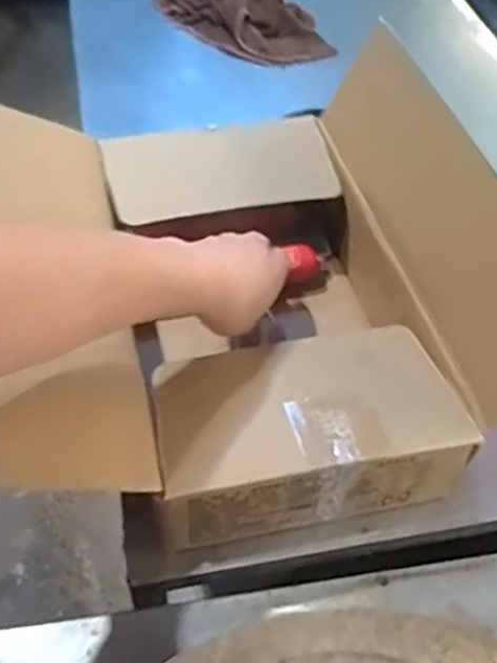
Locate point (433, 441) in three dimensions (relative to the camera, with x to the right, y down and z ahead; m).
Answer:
(0.116, 0.069, 0.453)

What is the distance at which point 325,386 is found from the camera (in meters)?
0.482

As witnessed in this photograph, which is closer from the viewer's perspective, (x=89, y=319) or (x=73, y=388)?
(x=89, y=319)

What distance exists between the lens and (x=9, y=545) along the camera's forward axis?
1.218 meters

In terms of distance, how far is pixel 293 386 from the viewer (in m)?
0.481

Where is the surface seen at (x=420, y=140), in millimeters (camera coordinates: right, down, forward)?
(129, -145, 529)

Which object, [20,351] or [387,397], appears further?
[387,397]

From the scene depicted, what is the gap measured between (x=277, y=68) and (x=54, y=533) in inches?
33.46

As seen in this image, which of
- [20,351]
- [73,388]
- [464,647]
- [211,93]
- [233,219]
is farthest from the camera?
[211,93]

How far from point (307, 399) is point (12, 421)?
0.190 m

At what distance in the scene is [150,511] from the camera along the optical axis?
0.488 meters

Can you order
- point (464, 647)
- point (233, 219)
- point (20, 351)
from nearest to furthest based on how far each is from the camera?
1. point (20, 351)
2. point (464, 647)
3. point (233, 219)

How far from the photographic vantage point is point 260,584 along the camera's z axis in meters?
0.490

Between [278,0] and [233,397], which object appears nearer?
[233,397]

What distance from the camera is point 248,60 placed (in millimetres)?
850

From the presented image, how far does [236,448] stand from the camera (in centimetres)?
44.5

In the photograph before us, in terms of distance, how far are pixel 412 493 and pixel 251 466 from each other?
13.0cm

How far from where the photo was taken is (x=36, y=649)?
459 millimetres

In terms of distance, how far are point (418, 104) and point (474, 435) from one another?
0.245m

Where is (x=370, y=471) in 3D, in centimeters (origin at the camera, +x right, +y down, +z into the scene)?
(7.7, 8.7, 45.3)

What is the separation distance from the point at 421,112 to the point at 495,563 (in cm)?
33.0

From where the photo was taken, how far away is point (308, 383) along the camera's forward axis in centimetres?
48.3

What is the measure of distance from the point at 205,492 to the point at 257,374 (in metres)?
0.095
